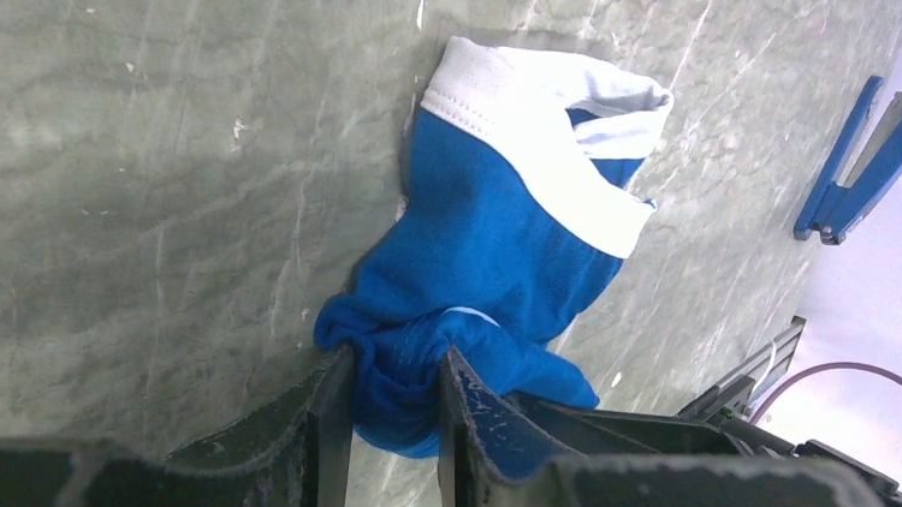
What's the distance from my viewpoint to the cloth @ (x=502, y=254), in centimeters? A rough figure will do. Don't use digits.
Fifteen centimetres.

Do you need to move left to be aligned with the cloth @ (x=502, y=254)?
No.

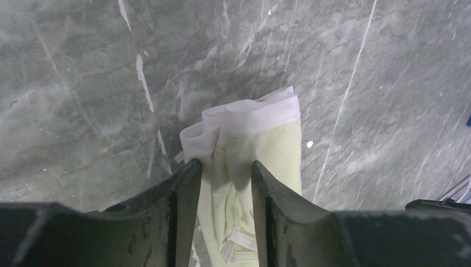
What's the distance from my viewpoint to the cloth @ (x=247, y=132), in centimeters? A rough figure will do. Don't use digits.
Fourteen centimetres.

Do you need to move left to be aligned with the cloth @ (x=247, y=132)?
No.

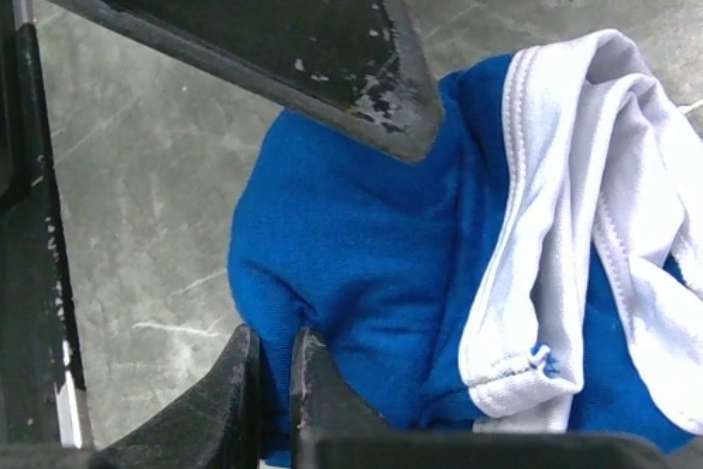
What's the distance from my viewpoint to the blue cloth @ (x=364, y=233), in centimeters? A rough figure will do. Don't use digits.
Fourteen centimetres.

Do you need to move left to be aligned with the blue cloth @ (x=364, y=233)?
No.

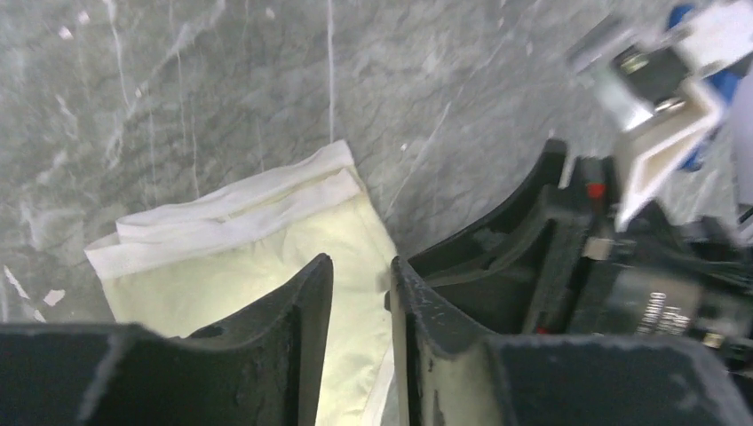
What's the distance from my viewpoint to the cream cloth @ (x=194, y=256), in centimeters? A rough figure will do. Don't use digits.
Twenty centimetres.

Do you need to move left to be aligned with the cream cloth @ (x=194, y=256)?
Yes.

